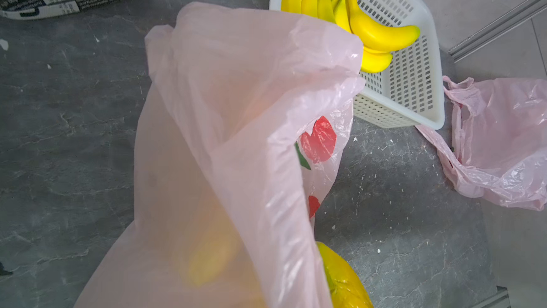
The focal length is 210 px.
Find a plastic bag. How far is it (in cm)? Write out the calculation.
Location: (499, 166)
Edges: (478, 197), (501, 78)
Apparent size = sqrt((501 - 478)^2 + (197 - 78)^2) = 121 px
Physical size ≈ 31.3 cm
Distance = focal length * physical size / apparent size = 210 * 31.3 / 121 = 54.3 cm
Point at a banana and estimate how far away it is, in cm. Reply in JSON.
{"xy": [386, 39], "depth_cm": 37.2}
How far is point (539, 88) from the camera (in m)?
0.52
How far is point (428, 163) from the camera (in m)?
0.53
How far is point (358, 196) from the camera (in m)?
0.40
